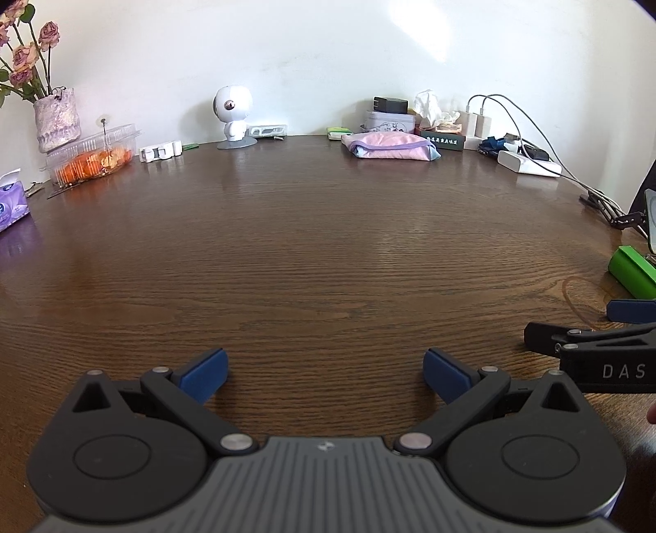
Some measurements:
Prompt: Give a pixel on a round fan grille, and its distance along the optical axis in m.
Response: I can't spot any round fan grille.

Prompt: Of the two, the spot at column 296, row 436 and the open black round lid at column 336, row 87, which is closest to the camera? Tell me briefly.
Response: I can't see the open black round lid here.

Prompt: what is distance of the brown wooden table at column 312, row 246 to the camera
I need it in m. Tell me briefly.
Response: It's 0.252 meters away.

